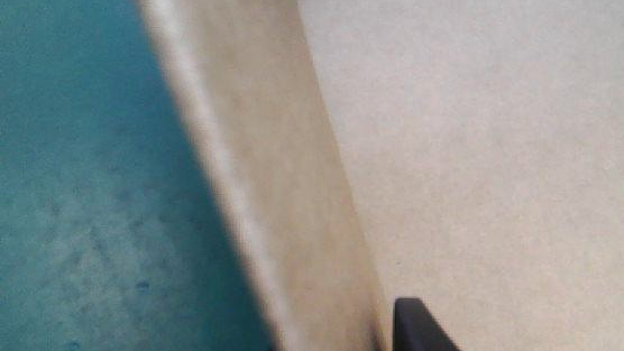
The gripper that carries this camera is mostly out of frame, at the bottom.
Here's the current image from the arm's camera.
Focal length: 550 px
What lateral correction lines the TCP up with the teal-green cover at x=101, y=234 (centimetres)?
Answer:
left: 7.8
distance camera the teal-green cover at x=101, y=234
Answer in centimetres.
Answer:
17.1
